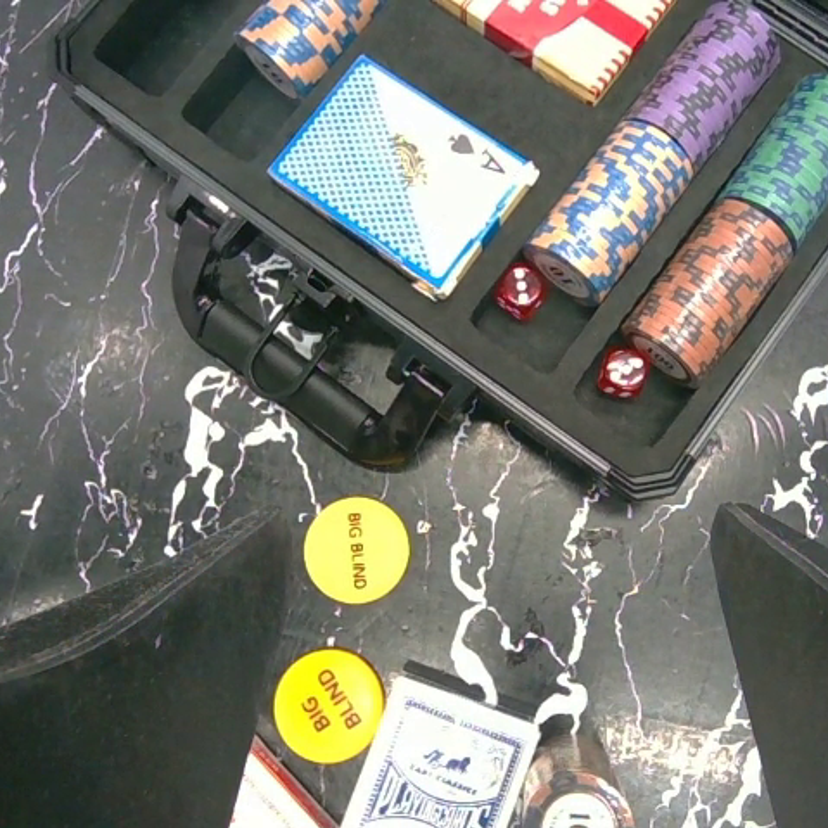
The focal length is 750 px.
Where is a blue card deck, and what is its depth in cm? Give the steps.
Position in the image: (412, 180)
Edges: (318, 108), (488, 236)
Apparent size = √((488 - 318)² + (236 - 108)²) = 213 px
Real size ≈ 9.1 cm
Distance = focal length × real size / apparent size = 750 × 9.1 / 213 = 32.0 cm
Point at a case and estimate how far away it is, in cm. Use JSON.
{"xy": [158, 73], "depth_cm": 34.5}
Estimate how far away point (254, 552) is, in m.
0.127
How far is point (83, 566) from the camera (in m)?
0.346
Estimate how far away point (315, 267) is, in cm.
30.8
